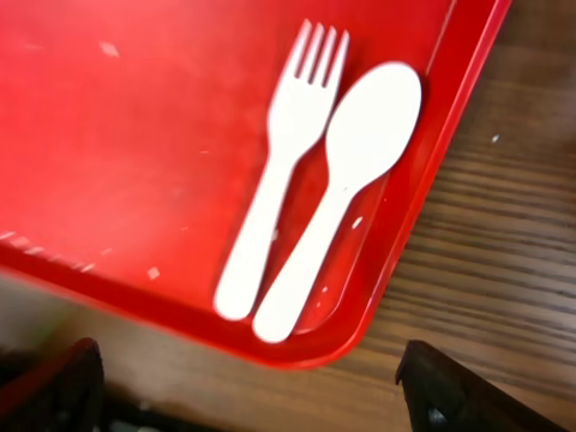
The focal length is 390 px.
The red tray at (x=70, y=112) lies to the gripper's left.
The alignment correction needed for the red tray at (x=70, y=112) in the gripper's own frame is 10 cm to the left and 4 cm up.
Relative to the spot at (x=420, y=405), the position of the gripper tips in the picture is higher.
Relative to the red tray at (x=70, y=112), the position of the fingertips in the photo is lower.
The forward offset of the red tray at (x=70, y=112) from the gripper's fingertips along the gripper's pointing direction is 14 cm.
